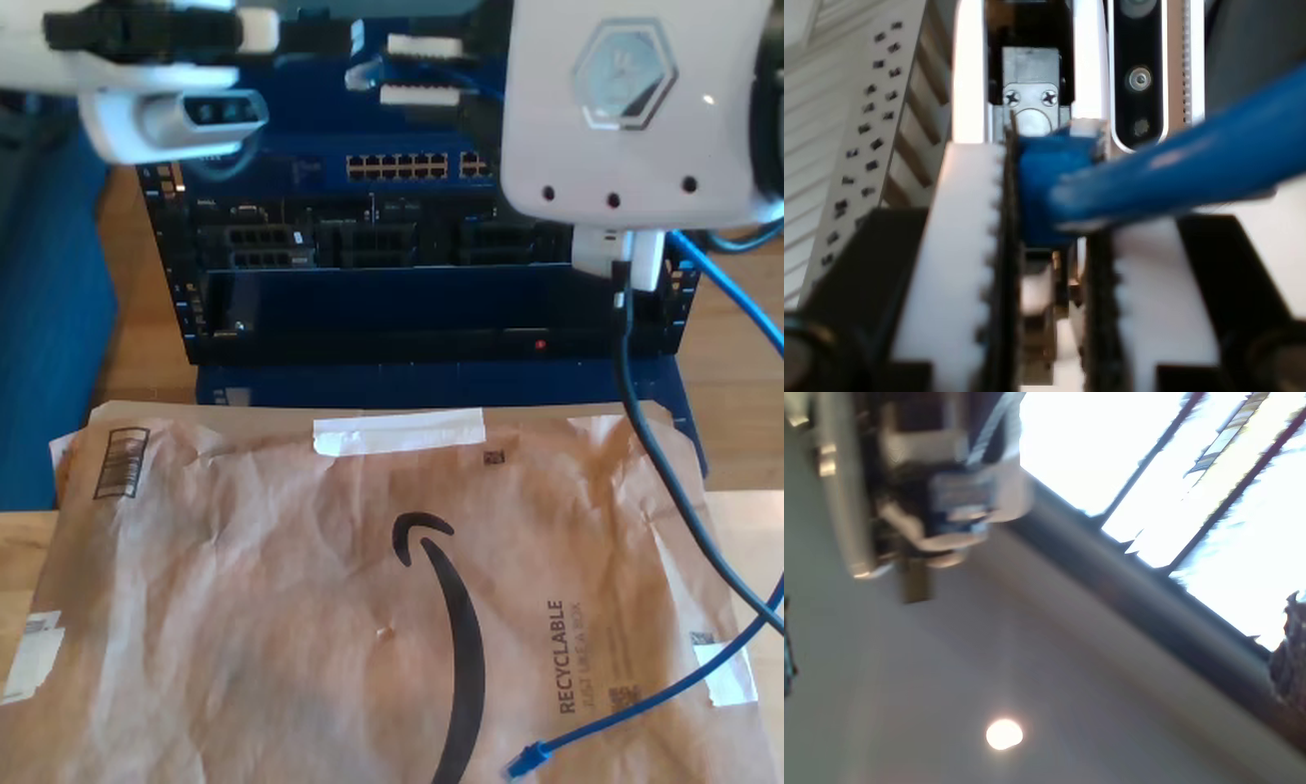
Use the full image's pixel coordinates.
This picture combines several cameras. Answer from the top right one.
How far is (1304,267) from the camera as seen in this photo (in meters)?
1.408

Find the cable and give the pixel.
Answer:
(1225, 151)

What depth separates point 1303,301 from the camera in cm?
139.9

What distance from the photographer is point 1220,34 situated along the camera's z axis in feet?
3.945

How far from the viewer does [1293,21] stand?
1336 mm

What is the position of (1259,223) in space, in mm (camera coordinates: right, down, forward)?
(479, 62, 1438)

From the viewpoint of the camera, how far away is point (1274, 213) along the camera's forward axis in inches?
56.45

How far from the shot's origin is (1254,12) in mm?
1172

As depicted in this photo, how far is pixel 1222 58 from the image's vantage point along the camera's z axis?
1.282 metres

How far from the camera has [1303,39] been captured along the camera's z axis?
1.490m
